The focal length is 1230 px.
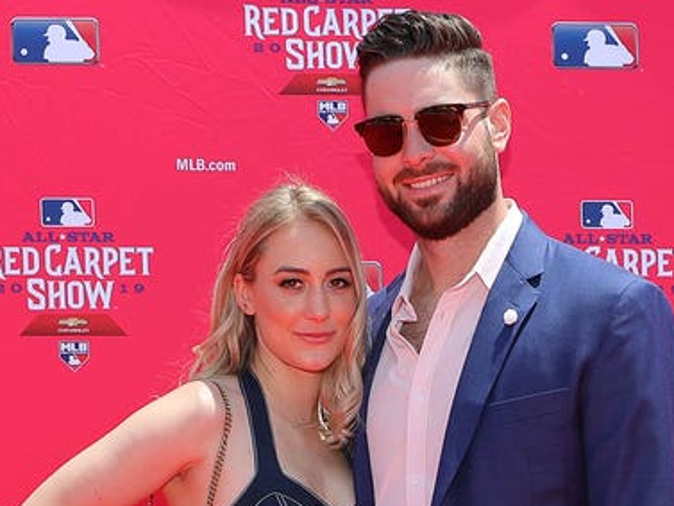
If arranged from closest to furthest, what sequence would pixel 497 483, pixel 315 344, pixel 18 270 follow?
pixel 497 483 < pixel 315 344 < pixel 18 270

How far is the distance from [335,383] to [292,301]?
20 centimetres

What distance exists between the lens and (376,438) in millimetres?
2398

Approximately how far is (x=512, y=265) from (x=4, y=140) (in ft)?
5.61

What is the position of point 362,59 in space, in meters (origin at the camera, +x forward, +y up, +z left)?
(2.51, 0.39, -0.05)

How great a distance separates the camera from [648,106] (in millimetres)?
3486

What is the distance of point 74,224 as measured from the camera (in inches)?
135

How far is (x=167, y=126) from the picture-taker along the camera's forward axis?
135 inches

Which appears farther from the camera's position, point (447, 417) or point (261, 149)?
point (261, 149)

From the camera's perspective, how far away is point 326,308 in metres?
2.61

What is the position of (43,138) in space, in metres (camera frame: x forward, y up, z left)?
(3.42, 0.32, 0.81)

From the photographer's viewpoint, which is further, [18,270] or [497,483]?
[18,270]

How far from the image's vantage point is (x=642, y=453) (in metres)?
2.04

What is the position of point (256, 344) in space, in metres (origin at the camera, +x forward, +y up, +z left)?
(2.72, -0.20, 0.18)

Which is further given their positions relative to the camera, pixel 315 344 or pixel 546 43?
pixel 546 43

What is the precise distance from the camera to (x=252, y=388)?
2.60m

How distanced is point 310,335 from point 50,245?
3.65ft

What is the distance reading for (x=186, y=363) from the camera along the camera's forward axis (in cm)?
339

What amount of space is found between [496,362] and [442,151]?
1.46ft

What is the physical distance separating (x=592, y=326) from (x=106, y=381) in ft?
5.80

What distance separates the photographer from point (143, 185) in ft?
11.2

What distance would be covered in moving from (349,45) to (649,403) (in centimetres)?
175

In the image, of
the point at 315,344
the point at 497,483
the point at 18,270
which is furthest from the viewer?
the point at 18,270
